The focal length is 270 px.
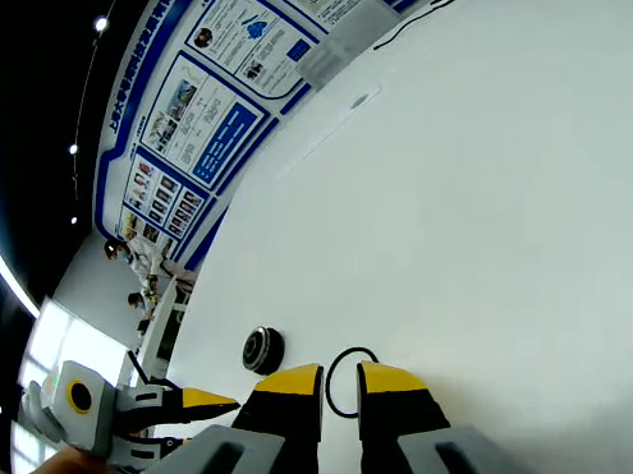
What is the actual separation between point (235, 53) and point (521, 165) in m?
2.301

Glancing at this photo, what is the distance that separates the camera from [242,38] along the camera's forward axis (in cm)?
164.4

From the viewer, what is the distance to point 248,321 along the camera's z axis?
0.988 feet

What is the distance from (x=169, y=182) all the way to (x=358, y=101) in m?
2.884

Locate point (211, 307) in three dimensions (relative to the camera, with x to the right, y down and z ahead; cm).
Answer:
(-20.1, 13.3, 47.6)

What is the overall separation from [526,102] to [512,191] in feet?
0.272

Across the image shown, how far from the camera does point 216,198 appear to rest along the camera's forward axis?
285.6 cm

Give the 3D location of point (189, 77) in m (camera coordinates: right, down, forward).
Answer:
(-1.134, -1.376, 1.864)

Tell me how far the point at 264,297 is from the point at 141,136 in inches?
113.85

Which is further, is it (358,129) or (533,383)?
(358,129)

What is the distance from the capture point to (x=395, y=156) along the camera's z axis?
9.26 inches

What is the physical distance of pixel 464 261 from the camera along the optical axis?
123mm

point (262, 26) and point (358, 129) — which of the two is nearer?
point (358, 129)

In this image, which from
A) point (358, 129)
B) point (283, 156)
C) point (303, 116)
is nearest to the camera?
point (358, 129)

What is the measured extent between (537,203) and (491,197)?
0.030 m

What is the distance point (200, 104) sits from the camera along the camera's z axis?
6.768 ft

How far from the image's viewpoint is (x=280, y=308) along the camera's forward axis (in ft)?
0.838

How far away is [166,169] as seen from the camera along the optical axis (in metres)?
2.572

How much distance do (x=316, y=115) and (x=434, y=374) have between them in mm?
694

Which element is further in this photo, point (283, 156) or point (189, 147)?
point (189, 147)

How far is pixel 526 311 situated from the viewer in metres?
0.084

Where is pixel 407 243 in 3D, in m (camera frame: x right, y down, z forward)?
(0.058, 0.004, 0.166)

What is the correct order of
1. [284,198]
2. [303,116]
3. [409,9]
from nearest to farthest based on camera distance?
1. [284,198]
2. [303,116]
3. [409,9]
